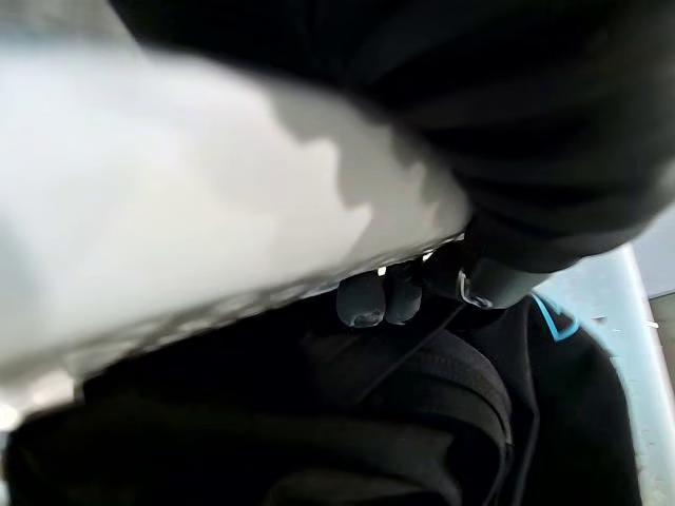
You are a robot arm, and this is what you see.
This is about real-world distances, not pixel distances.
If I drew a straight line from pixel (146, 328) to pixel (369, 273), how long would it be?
about 71mm
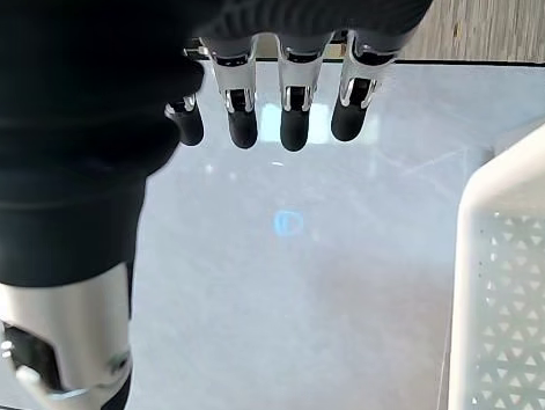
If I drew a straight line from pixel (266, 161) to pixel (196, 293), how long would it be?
about 256mm
